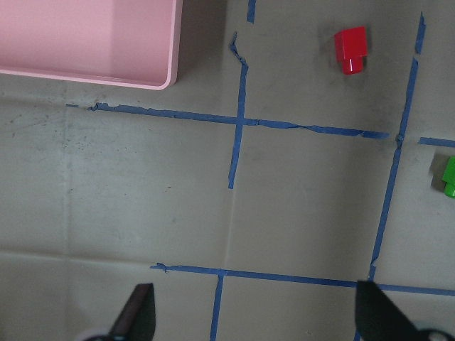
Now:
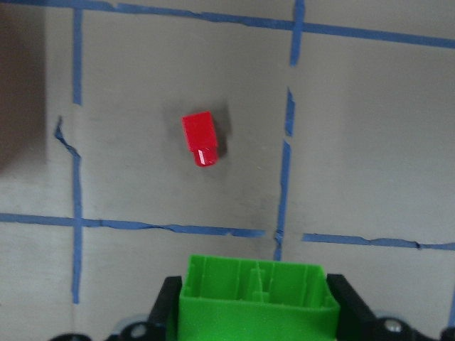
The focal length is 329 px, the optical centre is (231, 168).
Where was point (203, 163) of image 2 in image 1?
[351, 70]
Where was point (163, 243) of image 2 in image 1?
[305, 141]
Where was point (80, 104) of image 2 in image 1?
[253, 22]
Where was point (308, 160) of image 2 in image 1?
[431, 75]
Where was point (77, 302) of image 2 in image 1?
[232, 187]
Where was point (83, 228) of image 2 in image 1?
[243, 126]
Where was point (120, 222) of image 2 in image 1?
[273, 122]
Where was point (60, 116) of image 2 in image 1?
[235, 32]
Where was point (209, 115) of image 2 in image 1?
[363, 29]
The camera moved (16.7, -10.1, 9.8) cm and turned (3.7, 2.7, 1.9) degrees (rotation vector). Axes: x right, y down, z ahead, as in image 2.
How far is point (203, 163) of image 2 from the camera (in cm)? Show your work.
In image 1: (351, 70)
Lens distortion: small
Corrected for the turn = (351, 70) rotated by (-3.7, -2.7, -1.9) degrees = (329, 91)
Parallax in x = 329 - 203 = 126 px
Pixels from centre = 329 - 231 = 98 px
Depth = (focal length * move right - pixels from centre * move ahead) / parallax = (329 * 16.7 - 98 * 9.8) / 126 = (5494.3 - 960.4) / 126 = 4533.9 / 126 = 36.0 cm
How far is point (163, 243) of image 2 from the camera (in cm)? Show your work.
In image 1: (305, 141)
Lens distortion: small
Corrected for the turn = (305, 141) rotated by (-3.7, -2.7, -1.9) degrees = (288, 160)
Parallax in x = 288 - 163 = 125 px
Pixels from centre = 288 - 231 = 57 px
Depth = (focal length * move right - pixels from centre * move ahead) / parallax = (329 * 16.7 - 57 * 9.8) / 125 = (5494.3 - 558.6) / 125 = 4935.7 / 125 = 39.5 cm
